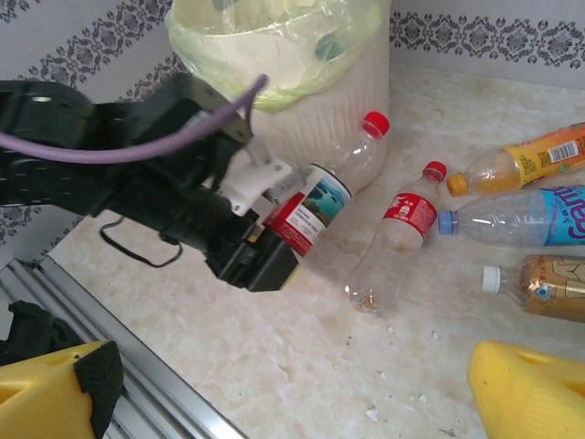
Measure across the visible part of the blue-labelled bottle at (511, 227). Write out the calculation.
Real size ≈ 6.6 cm
Opposite edges: (510, 193), (512, 246)
Size in the image = √((512 - 510)² + (246 - 193)²) = 53 px
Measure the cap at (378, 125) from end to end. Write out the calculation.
Real size ≈ 3.2 cm
Opposite edges: (365, 117), (387, 131)
Size in the image = √((387 - 365)² + (131 - 117)²) = 26 px
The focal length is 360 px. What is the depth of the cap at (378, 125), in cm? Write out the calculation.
Depth = focal length · real size / size in the image = 360 · 3.2 / 26 = 44.3 cm
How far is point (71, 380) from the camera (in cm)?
7.5
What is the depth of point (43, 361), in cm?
7.9
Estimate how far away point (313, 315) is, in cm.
47.8
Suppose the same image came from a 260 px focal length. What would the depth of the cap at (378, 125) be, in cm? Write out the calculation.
Depth = focal length · real size / size in the image = 260 · 3.2 / 26 = 32.0 cm
